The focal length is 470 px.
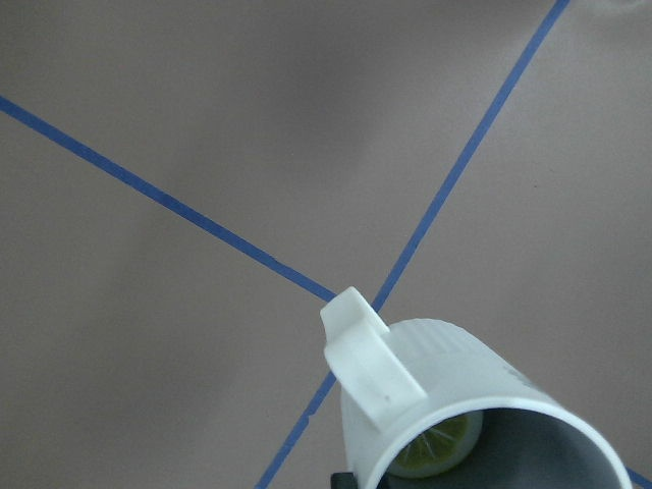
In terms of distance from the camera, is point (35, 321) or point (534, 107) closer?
point (35, 321)

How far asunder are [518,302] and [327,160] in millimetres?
224

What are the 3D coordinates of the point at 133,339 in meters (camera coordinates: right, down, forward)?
(-0.162, 0.078, 0.399)

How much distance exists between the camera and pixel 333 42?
0.399 m

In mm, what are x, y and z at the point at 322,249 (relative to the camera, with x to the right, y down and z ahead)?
(-4, 2, 415)

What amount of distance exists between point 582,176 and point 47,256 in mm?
476

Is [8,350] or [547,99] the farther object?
[547,99]

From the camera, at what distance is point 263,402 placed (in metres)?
0.421

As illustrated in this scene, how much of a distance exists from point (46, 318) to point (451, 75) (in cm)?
40.0

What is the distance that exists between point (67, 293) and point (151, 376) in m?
0.097

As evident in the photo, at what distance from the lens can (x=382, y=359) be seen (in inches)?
6.67

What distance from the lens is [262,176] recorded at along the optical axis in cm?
40.1

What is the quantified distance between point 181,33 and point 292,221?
0.577ft

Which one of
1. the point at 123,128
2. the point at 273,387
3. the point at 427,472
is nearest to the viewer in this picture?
the point at 427,472

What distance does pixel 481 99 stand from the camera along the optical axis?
42.3cm

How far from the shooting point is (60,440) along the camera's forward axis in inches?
15.68

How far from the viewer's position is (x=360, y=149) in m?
0.411

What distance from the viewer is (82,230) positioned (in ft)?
1.260

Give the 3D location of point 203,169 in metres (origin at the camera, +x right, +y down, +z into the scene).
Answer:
(-0.102, -0.064, 0.393)

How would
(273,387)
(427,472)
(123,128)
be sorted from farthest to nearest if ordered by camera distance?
(273,387), (123,128), (427,472)

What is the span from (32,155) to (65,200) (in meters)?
0.042

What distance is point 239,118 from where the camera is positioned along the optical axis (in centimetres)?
39.4

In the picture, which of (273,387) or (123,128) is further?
(273,387)
